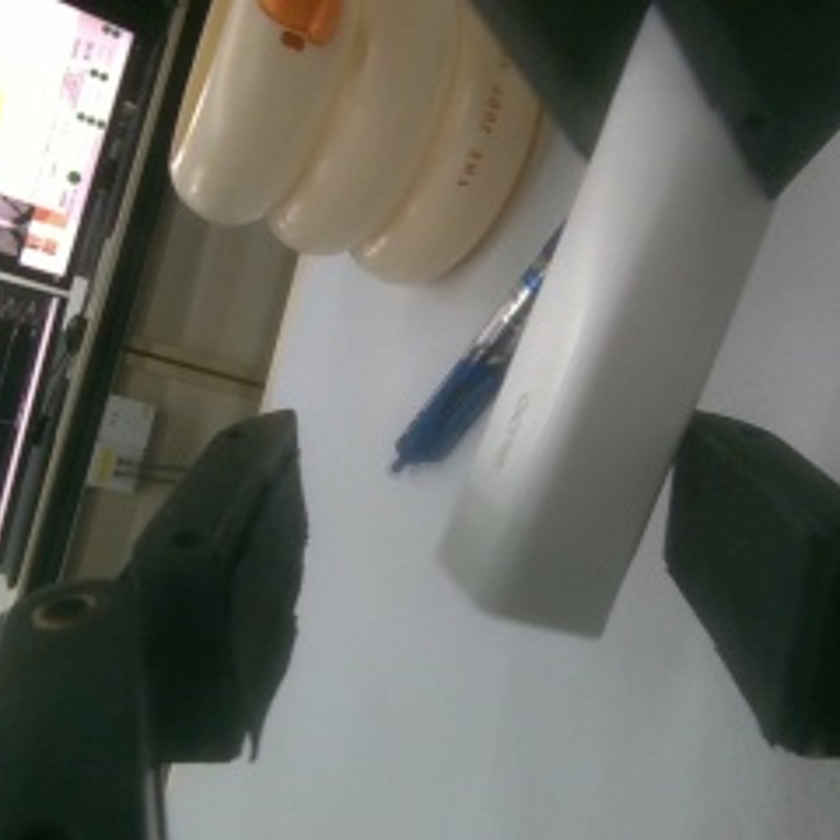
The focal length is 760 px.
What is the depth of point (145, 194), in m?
1.449
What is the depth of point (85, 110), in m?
1.750
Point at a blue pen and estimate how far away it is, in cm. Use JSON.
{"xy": [460, 397], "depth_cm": 22.7}
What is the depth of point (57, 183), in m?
1.738
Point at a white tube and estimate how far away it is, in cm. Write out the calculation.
Position in the image: (596, 404)
Edge pixels: (513, 616), (710, 110)
Size in the image = sqrt((710 - 513)^2 + (616 - 110)^2) = 543 px
Physical size: about 6.3 cm
Distance = focal length * physical size / size in the image = 760 * 6.3 / 543 = 8.8 cm
